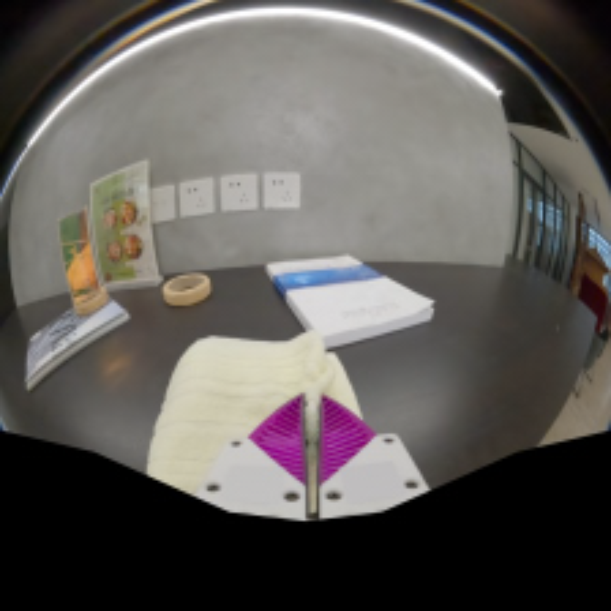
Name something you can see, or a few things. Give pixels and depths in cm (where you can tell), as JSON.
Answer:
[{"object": "dark tabletop", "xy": [465, 369], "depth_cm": 25.4}, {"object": "leaflet", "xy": [75, 334]}, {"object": "towel", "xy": [233, 410]}]

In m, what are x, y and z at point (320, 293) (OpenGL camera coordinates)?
(0.025, 0.020, -0.405)

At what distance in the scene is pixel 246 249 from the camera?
1.858 feet

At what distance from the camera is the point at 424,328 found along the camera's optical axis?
13.54 inches

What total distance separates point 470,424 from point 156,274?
64.7 centimetres

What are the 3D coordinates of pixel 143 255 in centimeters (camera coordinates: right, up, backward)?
(-38.9, 11.9, -46.4)

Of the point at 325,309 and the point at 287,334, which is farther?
the point at 325,309

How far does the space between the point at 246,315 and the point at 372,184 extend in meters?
0.46

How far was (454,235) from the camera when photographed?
65.3cm

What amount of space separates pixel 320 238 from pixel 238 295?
10.48 inches

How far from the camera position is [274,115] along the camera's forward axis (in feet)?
1.41

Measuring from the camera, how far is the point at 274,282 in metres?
0.48

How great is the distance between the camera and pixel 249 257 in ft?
1.90

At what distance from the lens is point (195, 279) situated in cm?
45.5

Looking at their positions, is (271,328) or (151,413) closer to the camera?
(151,413)

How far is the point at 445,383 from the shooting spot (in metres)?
0.24

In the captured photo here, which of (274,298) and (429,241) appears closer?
(274,298)

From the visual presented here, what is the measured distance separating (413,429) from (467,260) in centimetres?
75.6
